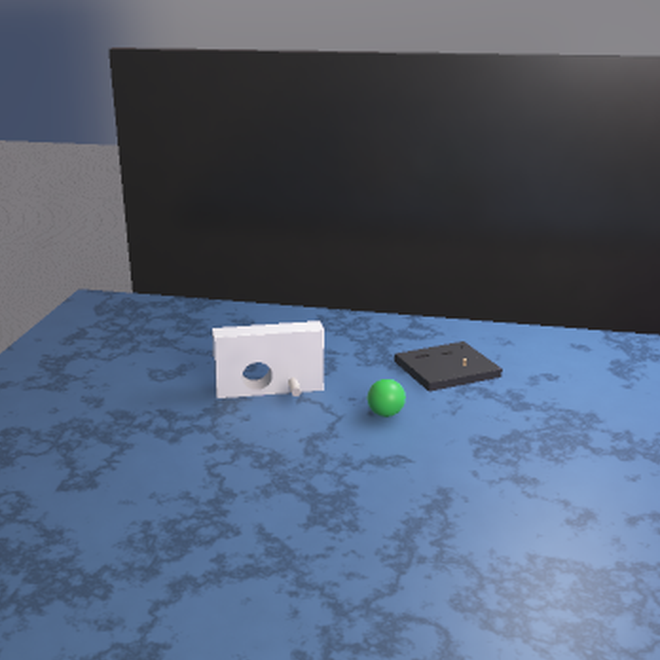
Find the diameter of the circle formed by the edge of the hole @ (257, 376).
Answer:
3.6 cm.
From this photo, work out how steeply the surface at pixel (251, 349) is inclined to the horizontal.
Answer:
90 deg.
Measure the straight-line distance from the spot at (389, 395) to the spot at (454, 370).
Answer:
14.0 cm.
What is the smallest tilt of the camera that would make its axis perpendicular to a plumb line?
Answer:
24 deg.
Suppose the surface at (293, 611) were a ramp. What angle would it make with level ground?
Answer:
0 deg.
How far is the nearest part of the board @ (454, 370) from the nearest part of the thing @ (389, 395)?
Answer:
5.9 cm.
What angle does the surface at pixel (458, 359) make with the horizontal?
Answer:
2 deg.
